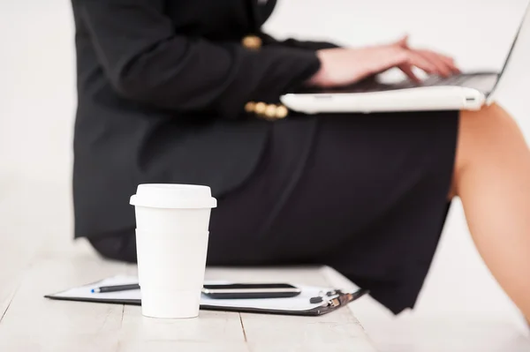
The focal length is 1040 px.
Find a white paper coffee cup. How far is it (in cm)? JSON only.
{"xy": [171, 246], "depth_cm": 109.7}
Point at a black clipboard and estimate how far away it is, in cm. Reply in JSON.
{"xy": [314, 310], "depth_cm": 113.4}
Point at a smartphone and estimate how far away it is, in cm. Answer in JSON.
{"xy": [251, 290], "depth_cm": 121.3}
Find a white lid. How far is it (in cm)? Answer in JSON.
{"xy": [173, 196], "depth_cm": 108.8}
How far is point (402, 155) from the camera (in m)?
1.422
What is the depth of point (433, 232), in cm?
145.1
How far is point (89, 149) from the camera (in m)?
1.505
